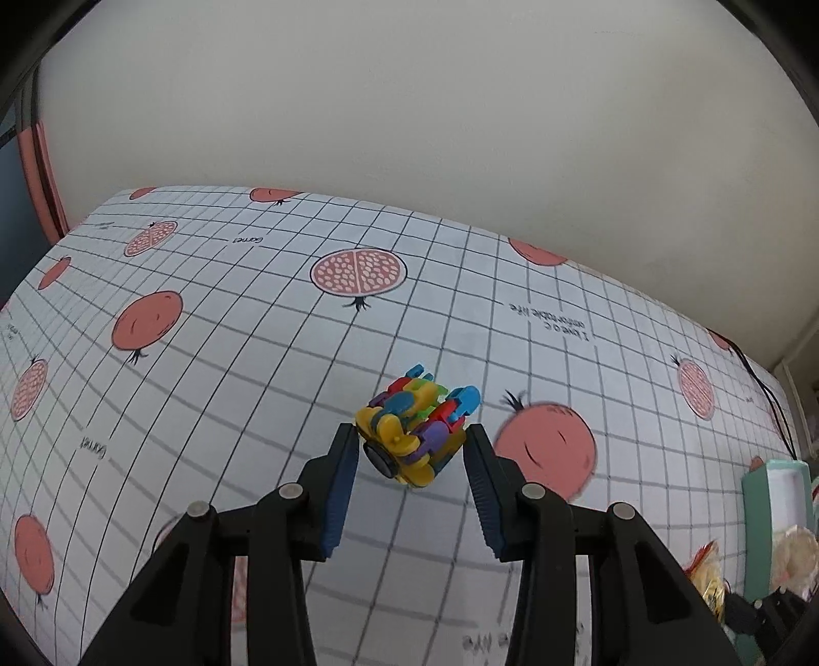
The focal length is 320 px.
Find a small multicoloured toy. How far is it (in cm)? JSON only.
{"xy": [410, 431], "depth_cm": 10.2}
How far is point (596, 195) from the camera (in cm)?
28.7
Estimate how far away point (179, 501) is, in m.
0.114
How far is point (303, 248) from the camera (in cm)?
24.1
